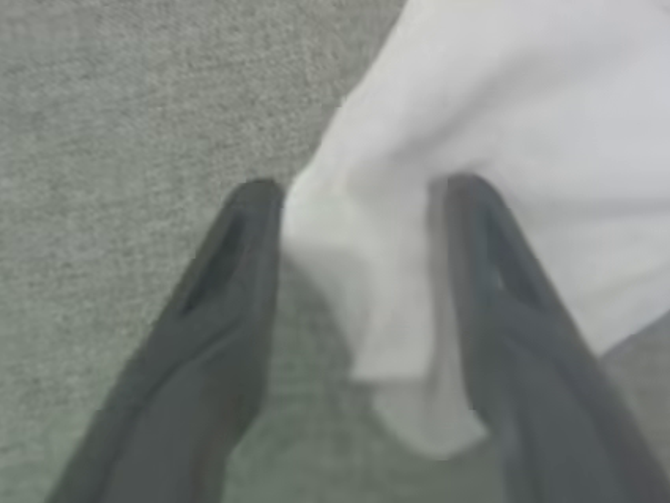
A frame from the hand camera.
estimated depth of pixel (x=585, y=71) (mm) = 122
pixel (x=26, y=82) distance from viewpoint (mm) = 141
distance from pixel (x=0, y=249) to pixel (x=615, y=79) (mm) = 107
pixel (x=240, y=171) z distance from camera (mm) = 134
